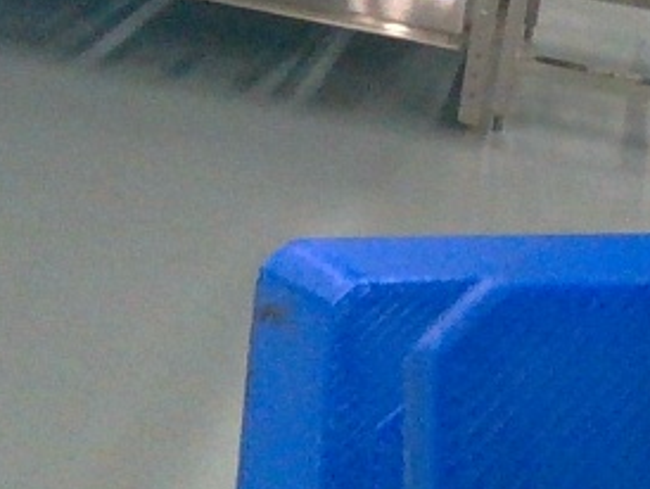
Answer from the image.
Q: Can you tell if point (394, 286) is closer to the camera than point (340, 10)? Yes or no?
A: Yes.
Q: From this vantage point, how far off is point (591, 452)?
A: 6.0 centimetres.
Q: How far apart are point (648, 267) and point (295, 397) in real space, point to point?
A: 2.5 centimetres.
